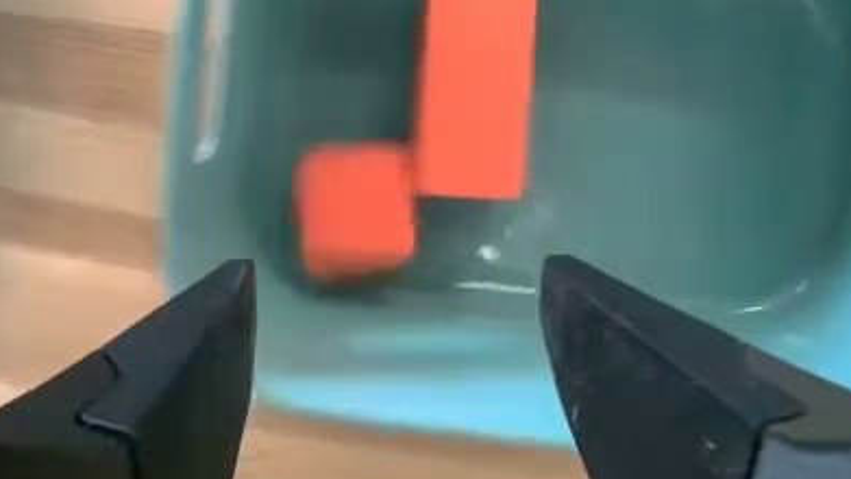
(1) How far apart are the fingertips and the orange bar?
[A] 0.098 meters
[B] 0.048 meters
Solution: [A] 0.098 meters
(2) fingers to the orange cube how far
[A] 0.039 meters
[B] 0.085 meters
[C] 0.186 meters
[D] 0.406 meters
Solution: [B] 0.085 meters
